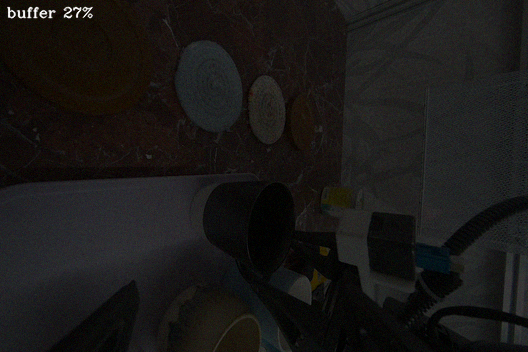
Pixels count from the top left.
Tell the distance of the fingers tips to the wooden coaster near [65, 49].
8.2 in
